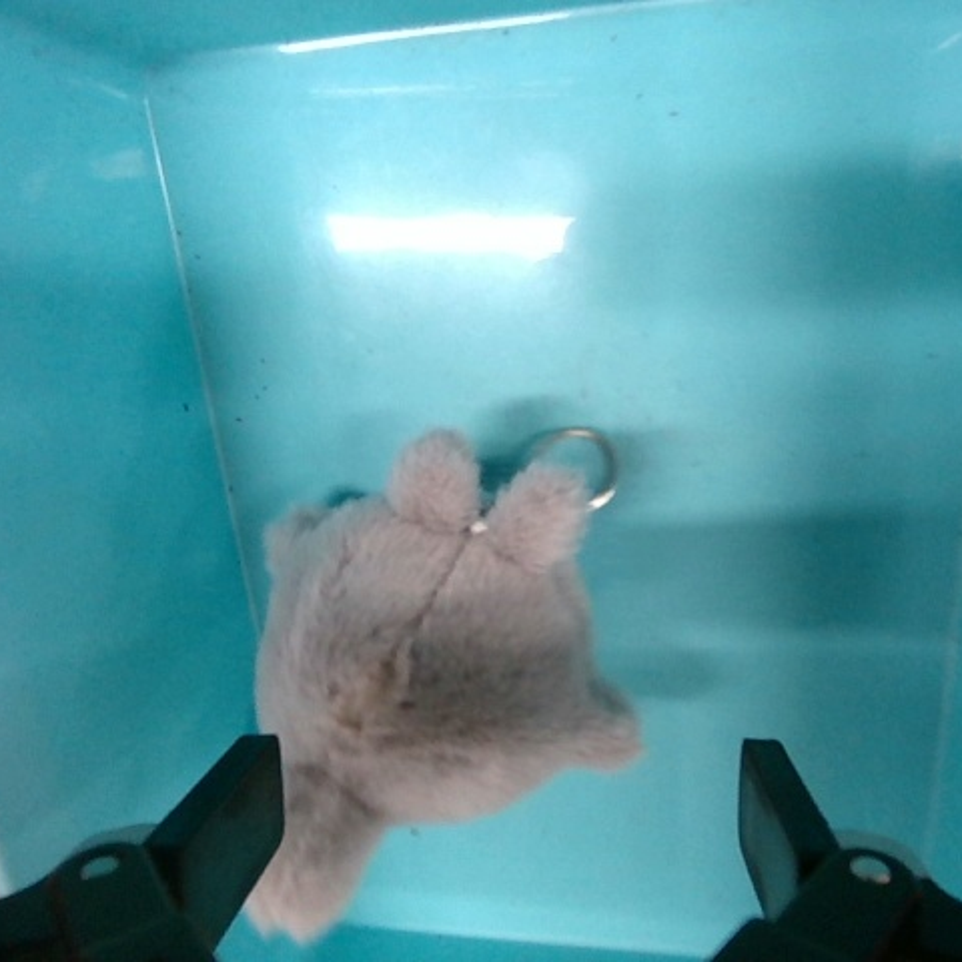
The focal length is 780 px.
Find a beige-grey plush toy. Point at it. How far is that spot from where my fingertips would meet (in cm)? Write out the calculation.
Where the fingertips would meet: at (510, 783), depth ≈ 16.4 cm
Beige-grey plush toy: at (431, 662), depth ≈ 17.0 cm
Forward = object depth - fingertip depth = 17.0 - 16.4 = 0.6 cm
Right of the fingertips ≈ -1.8 cm
Down from the fingertips ≈ -2.4 cm
Distance = sqrt(forward^2 + right^2 + down^2) = sqrt(0.6^2 + (-1.8)^2 + (-2.4)^2) = 3.1 cm
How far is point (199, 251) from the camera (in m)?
0.22
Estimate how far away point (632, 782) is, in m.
0.26
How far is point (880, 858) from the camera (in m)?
0.11
